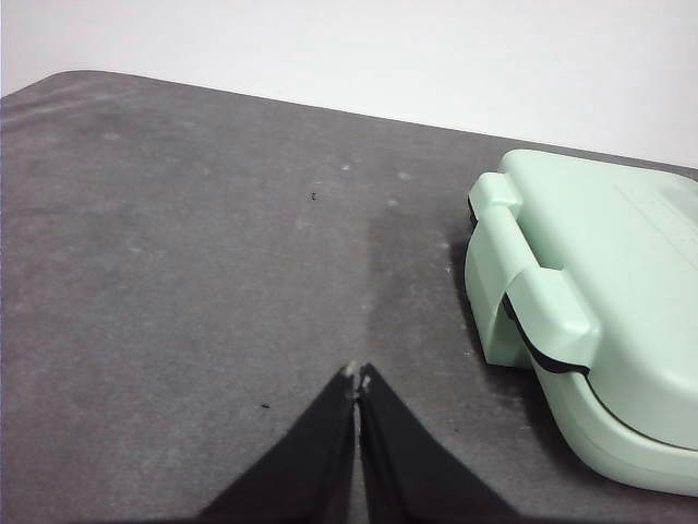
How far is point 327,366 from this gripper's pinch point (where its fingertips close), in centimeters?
16.6

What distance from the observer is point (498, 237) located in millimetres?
300

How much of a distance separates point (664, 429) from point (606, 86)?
2.019 ft

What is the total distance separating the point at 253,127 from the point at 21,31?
0.34 metres

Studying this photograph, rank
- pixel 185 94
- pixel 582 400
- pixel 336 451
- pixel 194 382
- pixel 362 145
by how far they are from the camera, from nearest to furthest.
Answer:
1. pixel 336 451
2. pixel 582 400
3. pixel 194 382
4. pixel 362 145
5. pixel 185 94

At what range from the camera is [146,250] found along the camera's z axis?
0.35m

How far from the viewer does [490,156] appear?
0.63 metres

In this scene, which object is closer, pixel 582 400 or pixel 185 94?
pixel 582 400

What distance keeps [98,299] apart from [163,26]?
47.2 centimetres

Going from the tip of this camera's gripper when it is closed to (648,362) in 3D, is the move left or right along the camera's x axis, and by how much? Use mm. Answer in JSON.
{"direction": "right", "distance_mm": 115}

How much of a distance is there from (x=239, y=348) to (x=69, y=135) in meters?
0.33

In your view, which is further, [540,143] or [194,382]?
[540,143]

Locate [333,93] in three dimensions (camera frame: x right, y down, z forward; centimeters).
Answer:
(-3.3, -23.2, 68.1)

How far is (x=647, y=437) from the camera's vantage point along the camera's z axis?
20.1 cm

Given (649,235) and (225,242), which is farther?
(225,242)

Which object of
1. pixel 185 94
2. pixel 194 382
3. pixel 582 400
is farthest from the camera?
pixel 185 94

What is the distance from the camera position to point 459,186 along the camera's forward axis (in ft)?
1.76

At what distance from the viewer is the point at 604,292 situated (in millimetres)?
234

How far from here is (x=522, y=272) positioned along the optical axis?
10.23 inches

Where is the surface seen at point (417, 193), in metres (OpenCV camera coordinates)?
(0.061, -0.070, 0.503)

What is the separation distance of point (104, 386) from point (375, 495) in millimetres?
201

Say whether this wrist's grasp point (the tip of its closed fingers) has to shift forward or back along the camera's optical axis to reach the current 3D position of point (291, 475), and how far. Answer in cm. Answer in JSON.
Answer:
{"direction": "back", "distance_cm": 4.8}

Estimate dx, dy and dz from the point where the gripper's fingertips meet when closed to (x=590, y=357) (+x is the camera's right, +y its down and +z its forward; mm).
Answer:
(103, 13, 99)

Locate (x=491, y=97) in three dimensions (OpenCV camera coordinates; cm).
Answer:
(18.6, -22.9, 69.0)

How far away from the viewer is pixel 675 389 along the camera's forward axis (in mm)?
191

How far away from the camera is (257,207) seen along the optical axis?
425 millimetres

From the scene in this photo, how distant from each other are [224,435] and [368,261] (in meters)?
0.18
